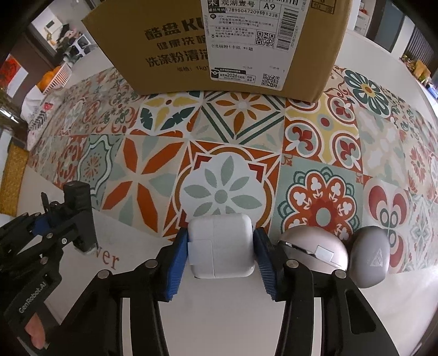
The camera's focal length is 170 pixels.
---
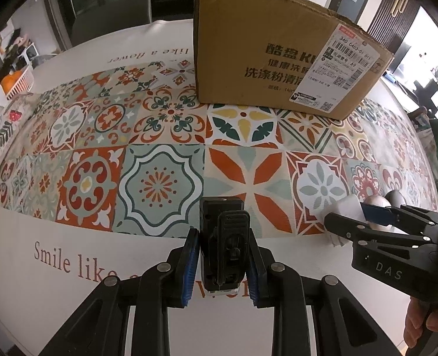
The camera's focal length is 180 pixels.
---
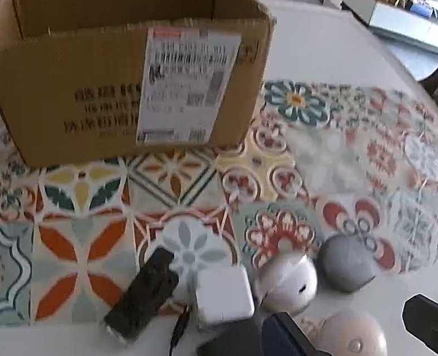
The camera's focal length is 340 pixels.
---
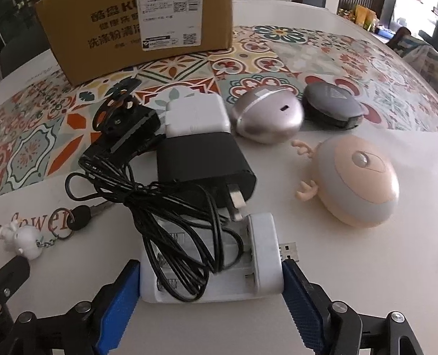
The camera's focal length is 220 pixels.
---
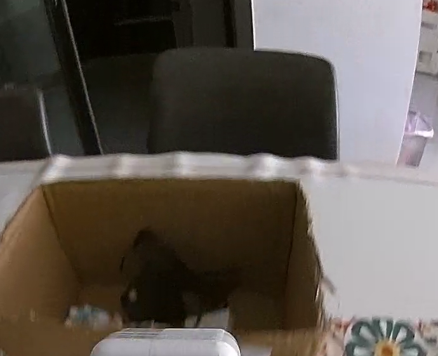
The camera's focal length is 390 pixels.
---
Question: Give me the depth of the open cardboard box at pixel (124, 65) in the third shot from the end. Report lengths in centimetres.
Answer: 25.2 centimeters

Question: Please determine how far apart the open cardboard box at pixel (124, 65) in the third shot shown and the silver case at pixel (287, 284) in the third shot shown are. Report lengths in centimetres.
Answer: 21.4 centimeters

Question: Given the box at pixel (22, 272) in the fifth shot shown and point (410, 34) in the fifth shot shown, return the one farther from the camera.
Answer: point (410, 34) in the fifth shot shown

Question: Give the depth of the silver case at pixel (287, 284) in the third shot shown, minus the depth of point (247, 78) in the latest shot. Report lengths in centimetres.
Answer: -50.1 centimeters

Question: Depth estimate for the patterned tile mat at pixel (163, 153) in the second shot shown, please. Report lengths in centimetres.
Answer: 19.1 centimeters

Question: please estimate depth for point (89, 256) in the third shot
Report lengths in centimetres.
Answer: 27.3 centimeters

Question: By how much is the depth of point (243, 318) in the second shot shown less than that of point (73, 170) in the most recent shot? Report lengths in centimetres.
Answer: 50.9 centimeters

